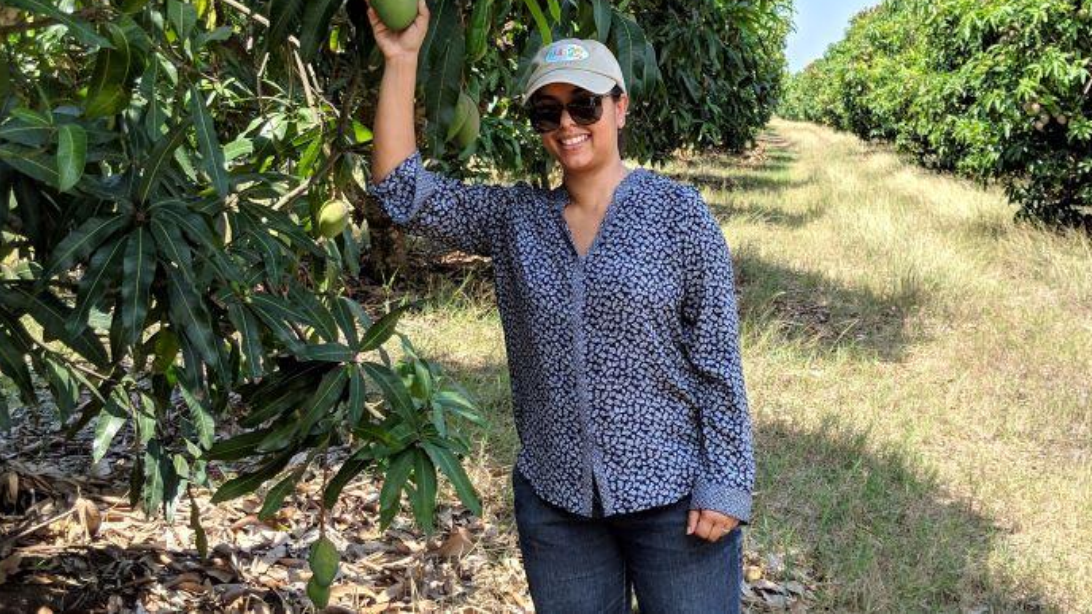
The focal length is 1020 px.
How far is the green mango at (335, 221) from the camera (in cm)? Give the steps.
Opposite edges: (333, 198), (333, 237)
True size ≈ 7.5 cm
Size in the image = 237 − 198 = 39 px
Distance = focal length × true size ÷ size in the image = 1020 × 7.5 ÷ 39 = 196.2 cm
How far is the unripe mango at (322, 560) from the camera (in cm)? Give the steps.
Opposite edges: (326, 536), (320, 584)
True size ≈ 8.7 cm
Size in the image = √((326 − 320)² + (584 − 536)²) = 48 px
Distance = focal length × true size ÷ size in the image = 1020 × 8.7 ÷ 48 = 184.9 cm
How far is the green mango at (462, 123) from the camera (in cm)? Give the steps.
Opposite edges: (470, 95), (458, 147)
True size ≈ 9.5 cm
Size in the image = √((470 − 458)² + (147 − 95)²) = 53 px
Distance = focal length × true size ÷ size in the image = 1020 × 9.5 ÷ 53 = 182.8 cm
